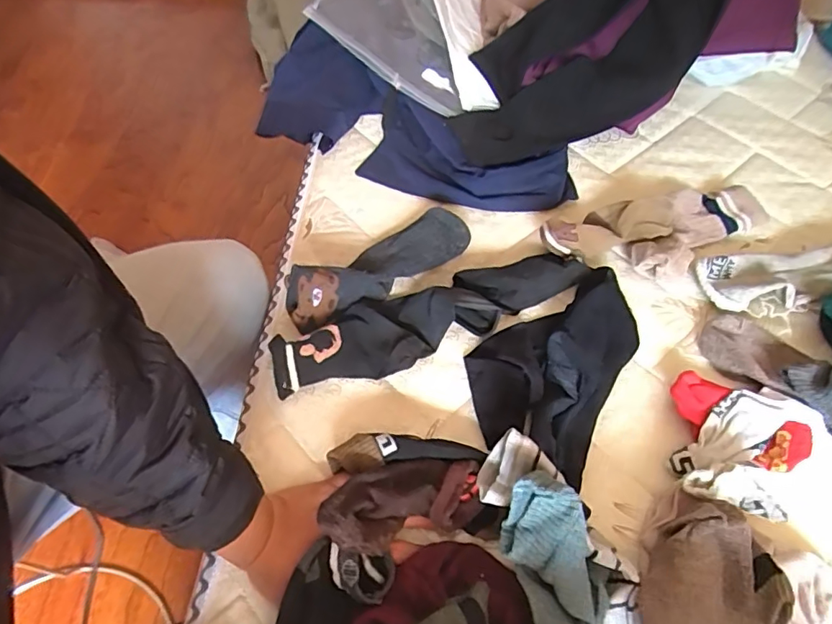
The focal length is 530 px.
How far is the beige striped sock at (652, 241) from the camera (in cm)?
61.5
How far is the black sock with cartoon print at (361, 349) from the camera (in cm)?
53.9
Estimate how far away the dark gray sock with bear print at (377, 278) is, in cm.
57.5
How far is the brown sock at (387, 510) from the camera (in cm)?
42.7
